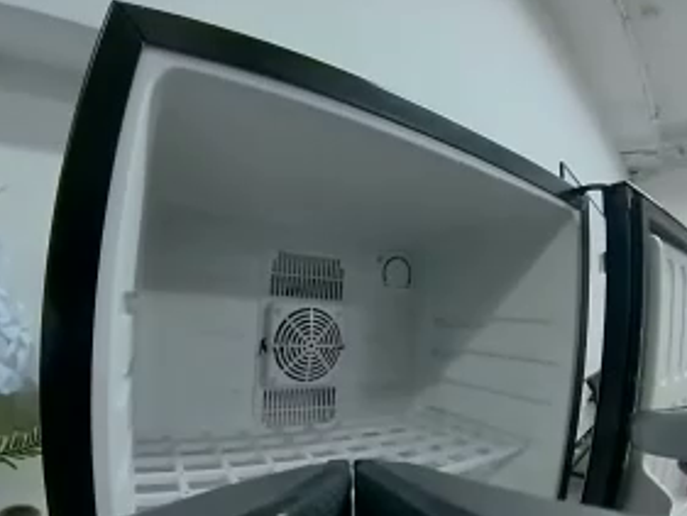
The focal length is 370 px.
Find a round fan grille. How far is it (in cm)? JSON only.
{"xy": [306, 350], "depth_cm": 39.3}
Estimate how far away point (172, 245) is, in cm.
32.8
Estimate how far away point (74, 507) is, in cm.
11.7
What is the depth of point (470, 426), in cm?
40.3
